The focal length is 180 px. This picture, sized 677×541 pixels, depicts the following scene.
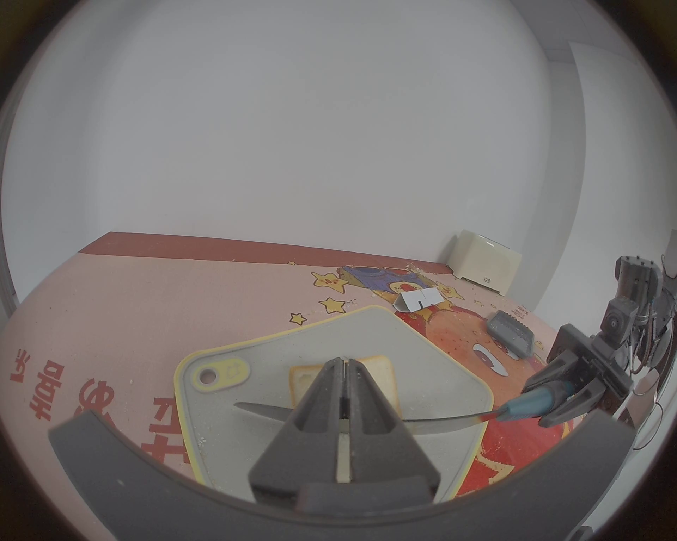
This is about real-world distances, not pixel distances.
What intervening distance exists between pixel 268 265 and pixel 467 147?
0.713 meters

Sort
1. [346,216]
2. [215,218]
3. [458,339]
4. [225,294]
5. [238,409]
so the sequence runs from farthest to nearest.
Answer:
[346,216] → [215,218] → [458,339] → [225,294] → [238,409]

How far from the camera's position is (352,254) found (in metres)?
0.472

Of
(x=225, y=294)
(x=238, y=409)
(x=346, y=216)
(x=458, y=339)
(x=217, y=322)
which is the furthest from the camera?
(x=346, y=216)

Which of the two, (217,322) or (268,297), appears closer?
(217,322)

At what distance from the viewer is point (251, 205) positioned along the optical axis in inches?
14.04

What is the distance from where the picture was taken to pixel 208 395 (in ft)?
0.323

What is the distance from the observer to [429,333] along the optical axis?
0.237 m

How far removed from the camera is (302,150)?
343 mm

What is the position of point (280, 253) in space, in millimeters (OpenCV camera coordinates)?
(-120, -32, 368)

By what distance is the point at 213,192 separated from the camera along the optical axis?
315 mm

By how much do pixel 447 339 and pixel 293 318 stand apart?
214 millimetres

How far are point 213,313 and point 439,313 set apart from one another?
13.41 inches

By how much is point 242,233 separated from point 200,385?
336 millimetres

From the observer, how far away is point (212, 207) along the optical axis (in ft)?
1.072

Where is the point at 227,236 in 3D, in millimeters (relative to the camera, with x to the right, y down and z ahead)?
(-244, -70, 364)

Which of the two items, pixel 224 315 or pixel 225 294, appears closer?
pixel 224 315

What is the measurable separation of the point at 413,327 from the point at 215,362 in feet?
0.778

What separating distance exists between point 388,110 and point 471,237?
0.455 meters

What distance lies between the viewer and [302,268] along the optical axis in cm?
33.0

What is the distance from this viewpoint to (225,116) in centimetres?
25.5

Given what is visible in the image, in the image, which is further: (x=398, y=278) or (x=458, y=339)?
(x=398, y=278)

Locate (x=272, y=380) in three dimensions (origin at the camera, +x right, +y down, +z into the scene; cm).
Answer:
(-5.2, 8.8, 12.7)
